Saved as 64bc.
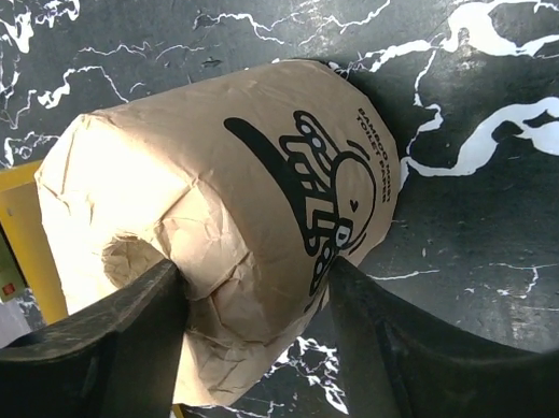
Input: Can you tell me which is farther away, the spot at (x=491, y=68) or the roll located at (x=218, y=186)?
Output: The spot at (x=491, y=68).
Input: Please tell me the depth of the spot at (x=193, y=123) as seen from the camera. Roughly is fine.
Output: 12 cm.
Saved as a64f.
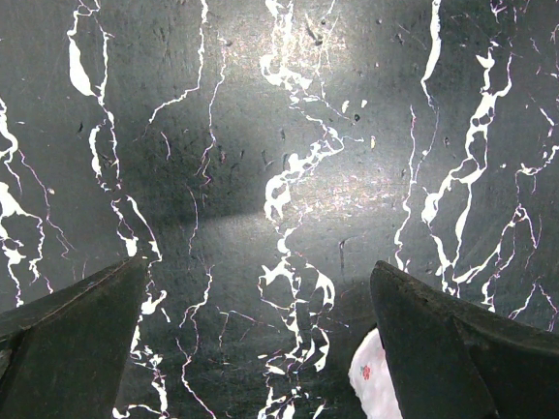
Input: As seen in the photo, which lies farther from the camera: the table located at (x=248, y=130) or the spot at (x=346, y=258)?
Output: The spot at (x=346, y=258).
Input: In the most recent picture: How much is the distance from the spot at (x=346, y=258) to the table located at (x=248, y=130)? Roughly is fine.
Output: 11 cm.
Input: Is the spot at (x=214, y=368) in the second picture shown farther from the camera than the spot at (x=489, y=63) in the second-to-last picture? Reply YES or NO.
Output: YES.
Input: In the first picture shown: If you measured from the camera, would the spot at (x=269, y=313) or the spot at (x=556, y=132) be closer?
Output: The spot at (x=269, y=313).
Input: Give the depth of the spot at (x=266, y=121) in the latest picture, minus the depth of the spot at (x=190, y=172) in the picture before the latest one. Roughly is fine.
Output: 11 cm.
